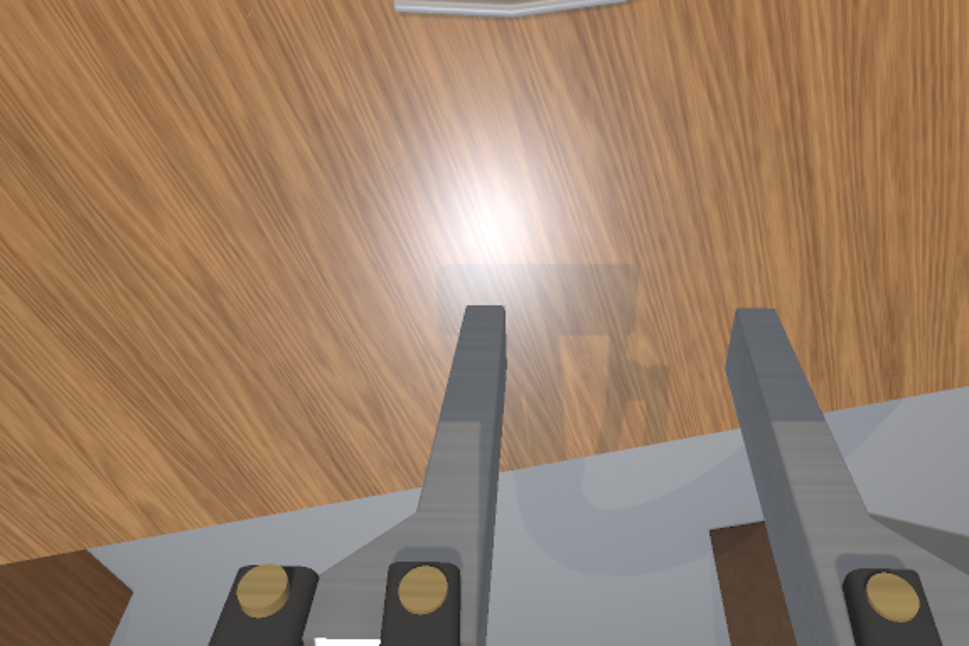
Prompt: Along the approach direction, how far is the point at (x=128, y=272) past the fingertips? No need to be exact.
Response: ~198 millimetres

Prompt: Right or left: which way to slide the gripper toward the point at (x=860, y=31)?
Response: Right

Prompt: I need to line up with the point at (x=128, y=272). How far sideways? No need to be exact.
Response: Left by 207 millimetres

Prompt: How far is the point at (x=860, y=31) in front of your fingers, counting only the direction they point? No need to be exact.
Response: ~198 millimetres

